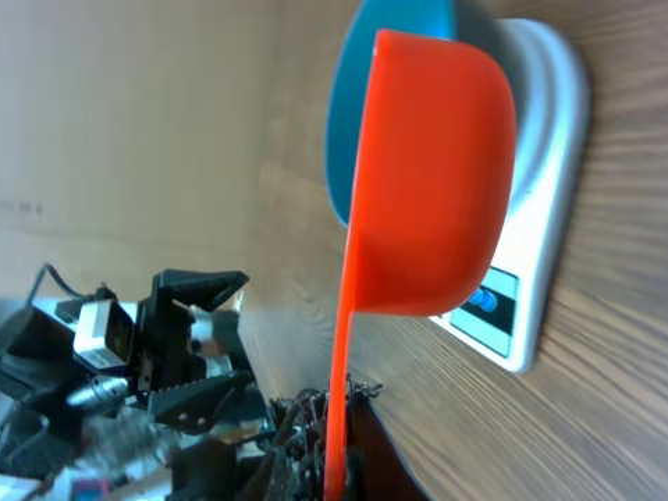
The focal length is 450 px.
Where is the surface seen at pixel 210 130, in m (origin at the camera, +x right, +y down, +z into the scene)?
(-0.274, -0.268, 1.010)

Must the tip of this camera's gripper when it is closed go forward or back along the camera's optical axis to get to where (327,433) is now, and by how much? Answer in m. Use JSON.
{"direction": "back", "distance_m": 0.023}

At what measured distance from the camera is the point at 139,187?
39.57 inches

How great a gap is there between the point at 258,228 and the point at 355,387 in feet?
2.090

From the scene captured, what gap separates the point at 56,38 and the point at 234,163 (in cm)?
40.7

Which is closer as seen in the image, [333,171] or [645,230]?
[645,230]

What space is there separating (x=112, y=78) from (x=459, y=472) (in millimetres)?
945

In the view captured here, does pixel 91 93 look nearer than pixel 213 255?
Yes

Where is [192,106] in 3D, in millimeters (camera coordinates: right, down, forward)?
(-305, -312, 981)

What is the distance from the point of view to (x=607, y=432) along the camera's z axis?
0.232m

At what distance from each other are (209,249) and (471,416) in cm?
87.6

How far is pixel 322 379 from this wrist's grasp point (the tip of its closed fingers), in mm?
535

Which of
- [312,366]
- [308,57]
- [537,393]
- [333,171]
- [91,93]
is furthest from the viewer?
[91,93]

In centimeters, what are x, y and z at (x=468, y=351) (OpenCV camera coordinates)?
(10.2, 7.7, 34.1)

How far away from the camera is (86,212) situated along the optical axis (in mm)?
989

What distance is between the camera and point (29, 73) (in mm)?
868

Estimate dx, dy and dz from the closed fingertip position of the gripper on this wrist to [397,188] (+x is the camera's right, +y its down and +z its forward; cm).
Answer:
(1.2, -4.8, 0.3)

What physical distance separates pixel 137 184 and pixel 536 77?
0.932 m

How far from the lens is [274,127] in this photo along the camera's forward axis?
1012mm

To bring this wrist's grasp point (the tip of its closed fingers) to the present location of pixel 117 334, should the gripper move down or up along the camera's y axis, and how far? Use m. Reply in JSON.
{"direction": "down", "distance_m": 0.033}

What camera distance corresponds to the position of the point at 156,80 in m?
0.941

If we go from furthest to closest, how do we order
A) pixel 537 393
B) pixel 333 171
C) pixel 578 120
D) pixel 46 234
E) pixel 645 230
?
1. pixel 46 234
2. pixel 333 171
3. pixel 537 393
4. pixel 578 120
5. pixel 645 230

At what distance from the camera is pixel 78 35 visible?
870 millimetres

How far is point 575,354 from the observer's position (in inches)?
10.03

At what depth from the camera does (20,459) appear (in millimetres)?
433

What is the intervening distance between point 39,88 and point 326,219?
2.178 feet

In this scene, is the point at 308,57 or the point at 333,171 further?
the point at 308,57
